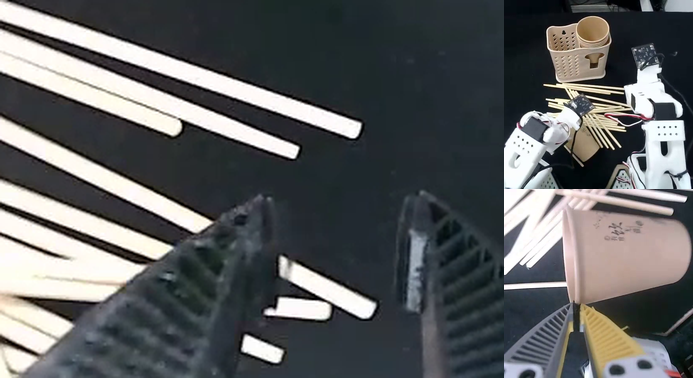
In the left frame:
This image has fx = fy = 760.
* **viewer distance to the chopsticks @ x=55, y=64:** 0.250 m
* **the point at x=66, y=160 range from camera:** 0.248 m
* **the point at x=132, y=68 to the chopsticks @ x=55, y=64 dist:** 0.024 m
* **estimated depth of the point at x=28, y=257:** 0.244 m
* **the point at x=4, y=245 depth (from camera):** 0.246 m
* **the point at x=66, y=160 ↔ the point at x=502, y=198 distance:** 0.140 m
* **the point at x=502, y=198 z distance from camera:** 0.243 m
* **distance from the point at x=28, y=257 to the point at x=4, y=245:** 0.008 m
